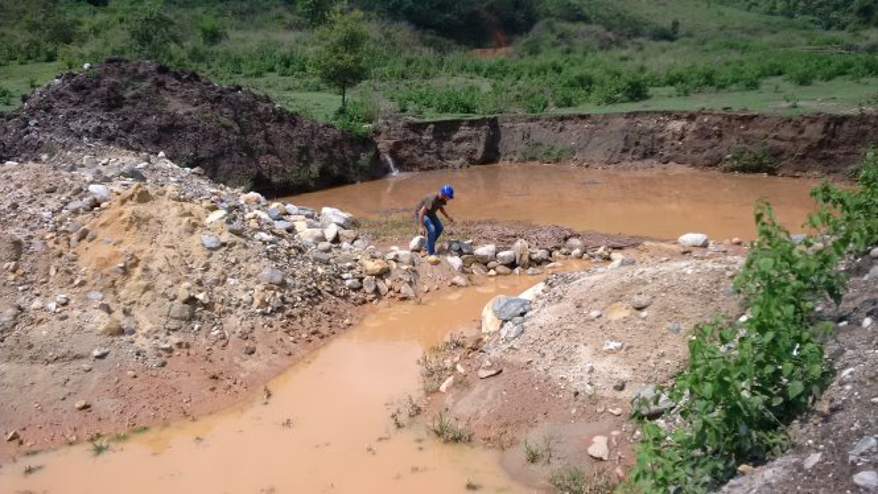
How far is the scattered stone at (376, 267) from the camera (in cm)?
982.8
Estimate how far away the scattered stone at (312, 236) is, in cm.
1037.5
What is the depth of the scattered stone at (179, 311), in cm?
800.8
